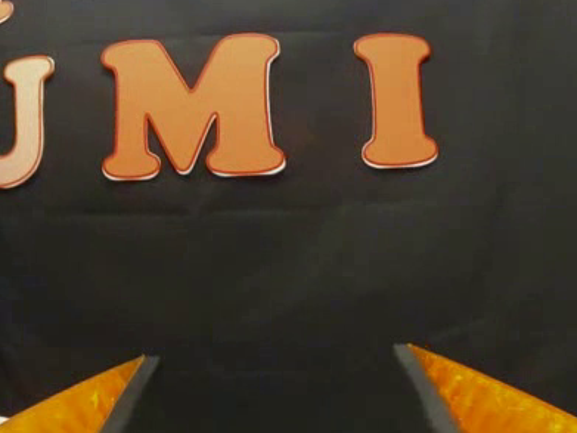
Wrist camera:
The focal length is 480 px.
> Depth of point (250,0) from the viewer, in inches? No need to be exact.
39 inches
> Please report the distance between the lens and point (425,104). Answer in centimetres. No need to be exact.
102 centimetres
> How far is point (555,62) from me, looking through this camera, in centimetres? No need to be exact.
102 centimetres
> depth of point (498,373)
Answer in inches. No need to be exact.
40 inches
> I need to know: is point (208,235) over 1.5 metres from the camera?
no
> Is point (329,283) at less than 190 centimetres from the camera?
yes
